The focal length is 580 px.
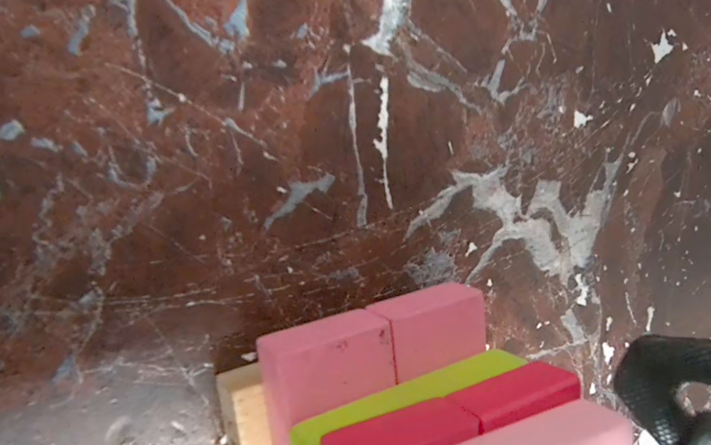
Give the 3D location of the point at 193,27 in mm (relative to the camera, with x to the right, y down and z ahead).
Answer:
(-35, -39, 143)

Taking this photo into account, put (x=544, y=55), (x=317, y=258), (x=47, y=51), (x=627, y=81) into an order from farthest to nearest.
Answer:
(x=627, y=81) > (x=544, y=55) > (x=317, y=258) > (x=47, y=51)

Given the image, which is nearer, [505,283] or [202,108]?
[202,108]

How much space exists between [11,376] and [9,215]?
0.03 meters

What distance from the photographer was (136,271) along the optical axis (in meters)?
0.14

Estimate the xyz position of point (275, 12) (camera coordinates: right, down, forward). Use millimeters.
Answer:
(-18, -45, 151)

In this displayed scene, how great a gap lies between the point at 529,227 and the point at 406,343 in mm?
77

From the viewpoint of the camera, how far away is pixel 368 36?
6.40 inches

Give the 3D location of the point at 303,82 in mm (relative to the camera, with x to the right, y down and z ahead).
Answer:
(-12, -31, 155)

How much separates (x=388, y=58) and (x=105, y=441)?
4.51 inches

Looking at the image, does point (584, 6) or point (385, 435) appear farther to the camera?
point (584, 6)

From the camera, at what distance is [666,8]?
0.22m

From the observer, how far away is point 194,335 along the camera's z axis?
5.77 inches

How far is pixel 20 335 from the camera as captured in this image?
0.427 feet

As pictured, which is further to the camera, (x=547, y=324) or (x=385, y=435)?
(x=547, y=324)

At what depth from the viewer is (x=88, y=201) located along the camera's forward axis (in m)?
0.14

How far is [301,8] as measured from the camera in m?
0.15

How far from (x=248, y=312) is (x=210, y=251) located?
0.057 feet

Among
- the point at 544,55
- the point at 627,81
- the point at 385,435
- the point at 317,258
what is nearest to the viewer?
the point at 385,435

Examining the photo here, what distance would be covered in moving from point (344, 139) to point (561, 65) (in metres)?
0.08

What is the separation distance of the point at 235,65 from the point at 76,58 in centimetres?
3.2

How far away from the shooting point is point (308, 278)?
15.9cm

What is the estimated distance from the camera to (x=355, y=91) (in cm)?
16.2
